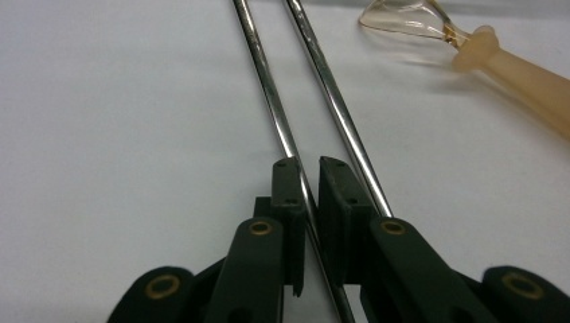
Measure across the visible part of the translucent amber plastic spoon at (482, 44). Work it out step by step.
True size ≈ 2.0 cm
Edges: (468, 71), (492, 28)
Size in pixels = sqrt((492 - 468)^2 + (71 - 28)^2) = 49 px
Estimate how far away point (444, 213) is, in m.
0.109
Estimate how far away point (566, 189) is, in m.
0.113
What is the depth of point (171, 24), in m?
0.140
